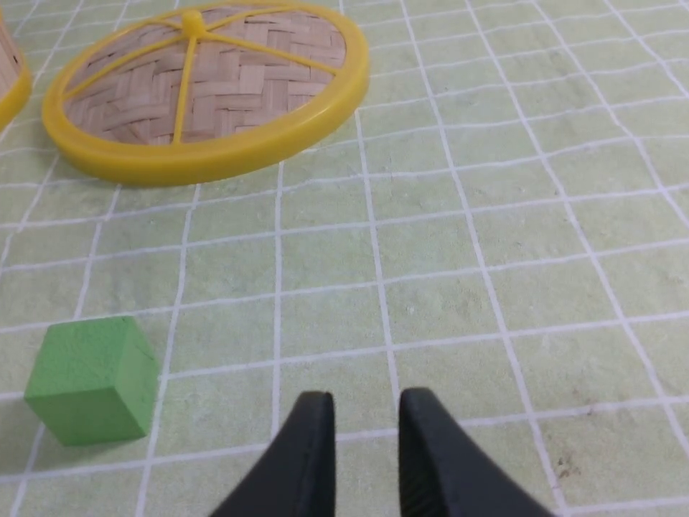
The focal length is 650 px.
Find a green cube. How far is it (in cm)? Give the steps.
Location: (94, 378)
Edges: (25, 389), (159, 375)
Size in the image = sqrt((159 - 25)^2 + (389 - 375)^2) = 135 px
Physical size: about 5.2 cm
Depth = focal length * physical size / size in the image = 650 * 5.2 / 135 = 25.0 cm
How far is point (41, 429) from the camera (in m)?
0.27
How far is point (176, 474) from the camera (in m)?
0.25
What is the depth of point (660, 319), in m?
0.27
